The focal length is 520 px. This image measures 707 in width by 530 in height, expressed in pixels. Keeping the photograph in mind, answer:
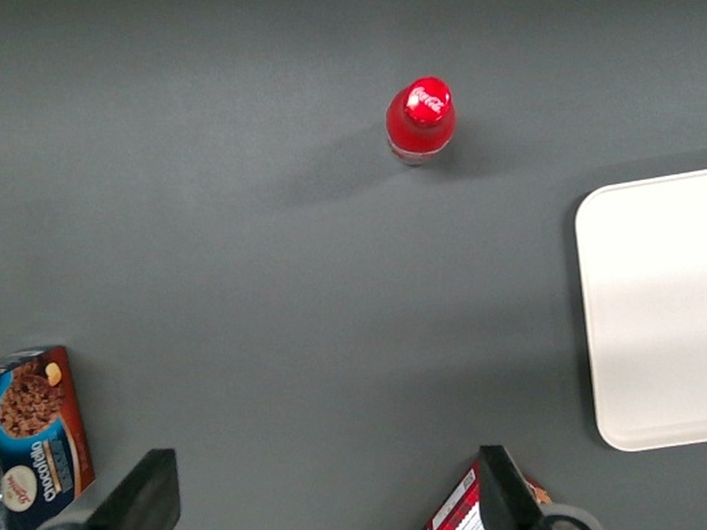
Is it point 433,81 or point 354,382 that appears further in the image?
point 354,382

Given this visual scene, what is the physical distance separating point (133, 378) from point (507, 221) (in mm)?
417

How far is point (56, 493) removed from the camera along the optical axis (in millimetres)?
500

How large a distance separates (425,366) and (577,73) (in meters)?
0.316

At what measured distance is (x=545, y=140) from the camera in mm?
492

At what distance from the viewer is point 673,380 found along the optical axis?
0.511m

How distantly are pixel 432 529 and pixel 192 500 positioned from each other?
259mm

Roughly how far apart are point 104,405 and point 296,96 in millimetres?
378

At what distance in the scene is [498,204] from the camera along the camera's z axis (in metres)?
0.502

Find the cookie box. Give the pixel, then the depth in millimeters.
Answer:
[9,445], 459 millimeters

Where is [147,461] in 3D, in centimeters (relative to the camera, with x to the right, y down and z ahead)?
(-5.6, 5.3, 13.8)

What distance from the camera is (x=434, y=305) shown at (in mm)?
516

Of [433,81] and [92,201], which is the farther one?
[92,201]

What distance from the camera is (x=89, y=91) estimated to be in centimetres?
50.9

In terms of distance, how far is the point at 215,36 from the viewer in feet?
1.634

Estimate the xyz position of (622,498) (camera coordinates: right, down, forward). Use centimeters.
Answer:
(28.3, 24.6, 52.8)

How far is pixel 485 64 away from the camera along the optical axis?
48.7cm
